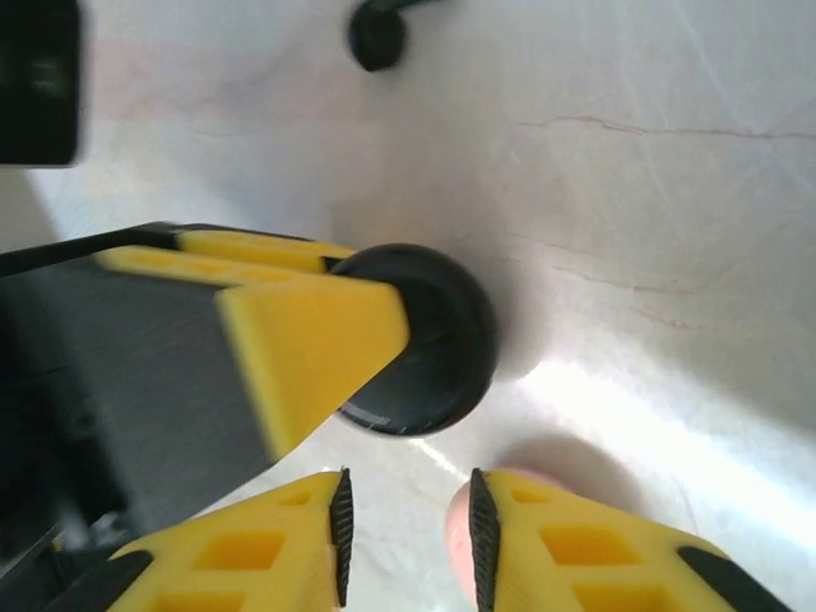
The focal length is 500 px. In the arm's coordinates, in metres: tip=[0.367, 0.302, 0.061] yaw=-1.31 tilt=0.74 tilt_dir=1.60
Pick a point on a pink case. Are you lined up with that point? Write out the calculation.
Pink case: at (457, 542)
Spot straight below the gripper: (540, 399)
Error right in the image ≈ -0.014 m
Error up in the image ≈ -0.043 m
Image right, in the arm's axes = (cos(yaw), sin(yaw)) = (cos(-1.31), sin(-1.31)) = (0.258, -0.966)
Image up, in the arm's axes = (-sin(yaw), cos(yaw)) = (0.966, 0.258)
Move = error right × image right + error up × image up = -0.014 × (0.258, -0.966) + (-0.043) × (0.966, 0.258) = (-0.045, 0.002) m
Goal = tip + move = (0.367, 0.302) + (-0.045, 0.002) = (0.322, 0.304) m
Distance to move = √((-0.045)² + 0.002²) = 0.045 m
Lined up (within 0.02 m)? 0.045 ≥ 0.02, so no
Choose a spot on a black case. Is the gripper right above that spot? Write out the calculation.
Black case: at (440, 338)
Spot straight below the gripper: (540, 399)
Error right in the image ≈ -0.015 m
Error up in the image ≈ 0.020 m
Image right, in the arm's axes = (cos(yaw), sin(yaw)) = (cos(-1.31), sin(-1.31)) = (0.258, -0.966)
Image up, in the arm's axes = (-sin(yaw), cos(yaw)) = (0.966, 0.258)
Move = error right × image right + error up × image up = -0.015 × (0.258, -0.966) + 0.020 × (0.966, 0.258) = (0.015, 0.020) m
Goal = tip + move = (0.367, 0.302) + (0.015, 0.020) = (0.382, 0.322) m
Distance to move = √(0.015² + 0.020²) = 0.025 m
Lined up (within 0.02 m)? 0.025 ≥ 0.02, so no
